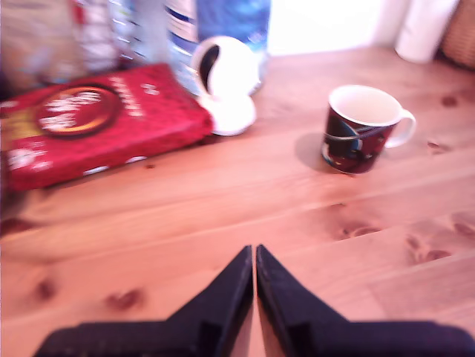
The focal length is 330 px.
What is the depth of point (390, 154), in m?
0.448
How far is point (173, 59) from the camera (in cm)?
50.2
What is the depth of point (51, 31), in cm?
41.0
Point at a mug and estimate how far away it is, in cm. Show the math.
Pixel: (359, 128)
Endpoints: (362, 172), (374, 88)
Size in the image = √((374 − 362)² + (172 − 88)²) = 85 px
Physical size ≈ 10.3 cm
Depth = focal length × physical size ÷ size in the image = 330 × 10.3 ÷ 85 = 40.0 cm
